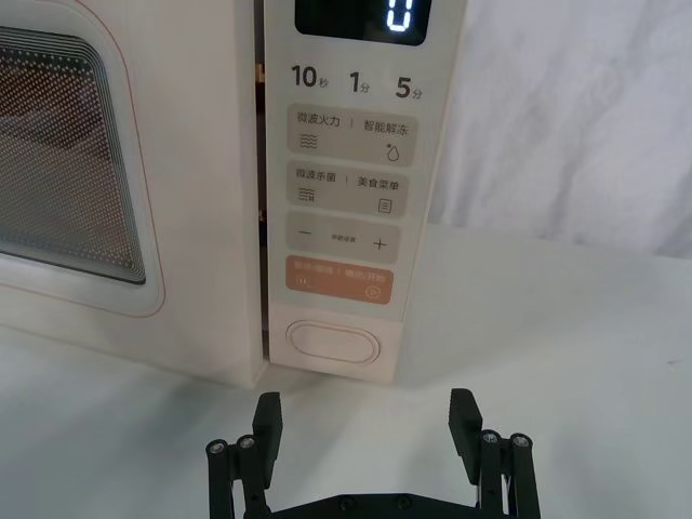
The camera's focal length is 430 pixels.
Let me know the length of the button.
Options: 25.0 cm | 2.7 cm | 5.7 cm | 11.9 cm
5.7 cm
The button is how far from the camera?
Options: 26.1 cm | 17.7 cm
26.1 cm
